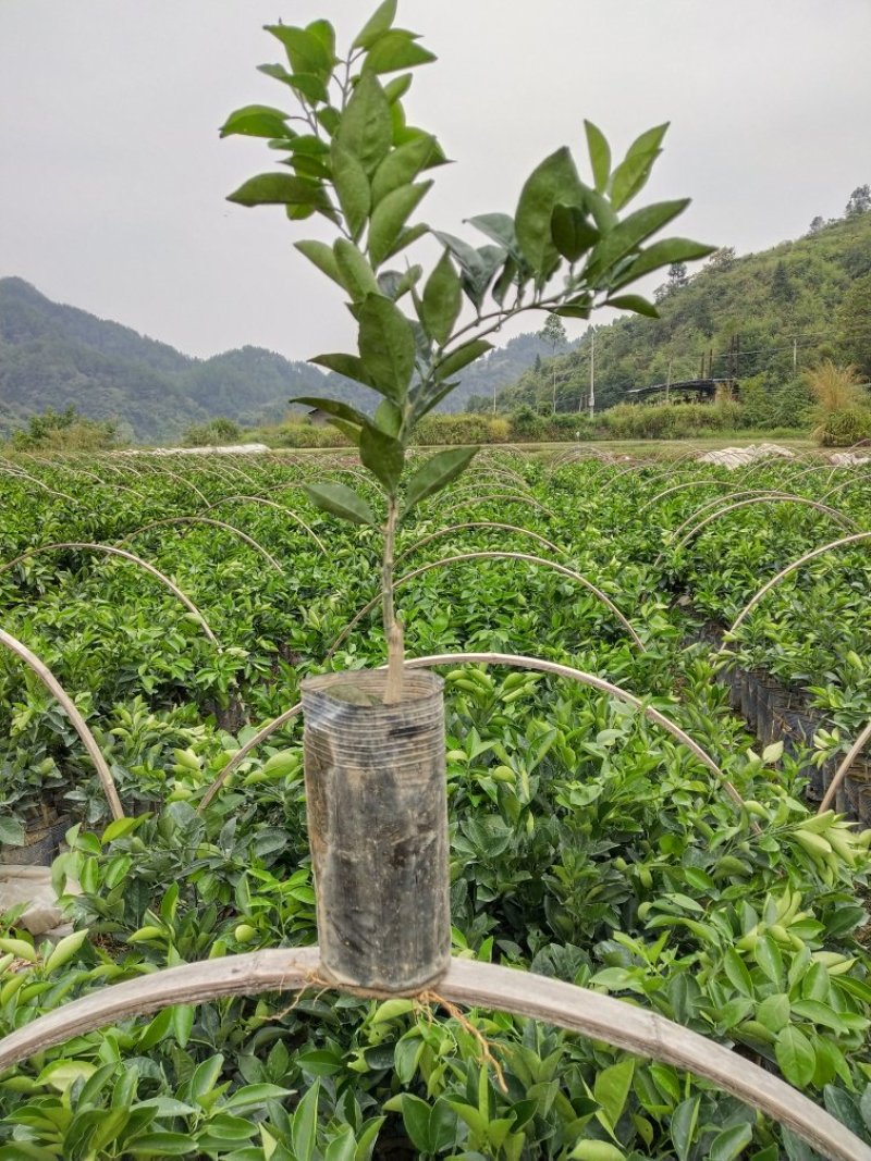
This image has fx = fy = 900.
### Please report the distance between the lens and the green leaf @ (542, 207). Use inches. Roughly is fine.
Its depth is about 24 in.

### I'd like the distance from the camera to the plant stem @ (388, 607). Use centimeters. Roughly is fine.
Around 68 cm.

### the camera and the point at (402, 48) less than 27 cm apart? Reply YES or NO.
NO

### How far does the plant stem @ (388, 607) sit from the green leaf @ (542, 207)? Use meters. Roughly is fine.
Looks like 0.31 m.

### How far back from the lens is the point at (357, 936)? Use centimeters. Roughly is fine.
About 69 cm from the camera.

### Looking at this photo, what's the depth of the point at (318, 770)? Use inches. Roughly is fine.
Its depth is about 26 in.

